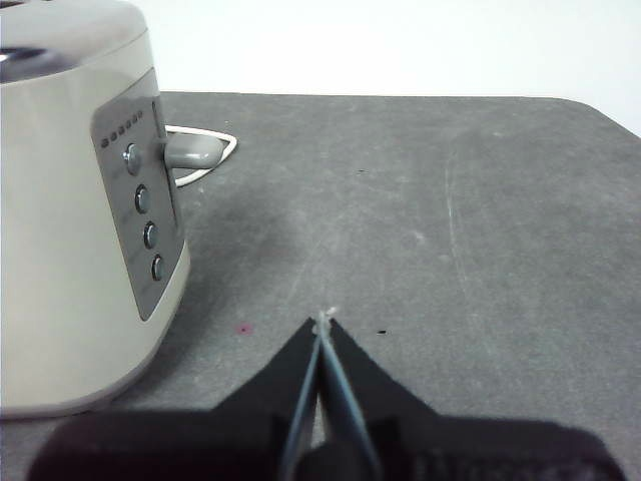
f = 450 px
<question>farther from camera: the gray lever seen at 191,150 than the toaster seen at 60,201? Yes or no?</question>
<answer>Yes</answer>
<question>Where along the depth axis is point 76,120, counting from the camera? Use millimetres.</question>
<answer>Around 168 millimetres</answer>
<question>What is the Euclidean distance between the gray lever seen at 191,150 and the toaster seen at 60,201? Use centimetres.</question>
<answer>Around 8.9 centimetres</answer>
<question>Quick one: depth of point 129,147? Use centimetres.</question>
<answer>Around 20.5 centimetres</answer>
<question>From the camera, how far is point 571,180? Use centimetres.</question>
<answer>Around 47.7 centimetres</answer>
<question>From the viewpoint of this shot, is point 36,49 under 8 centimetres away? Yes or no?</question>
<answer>No</answer>
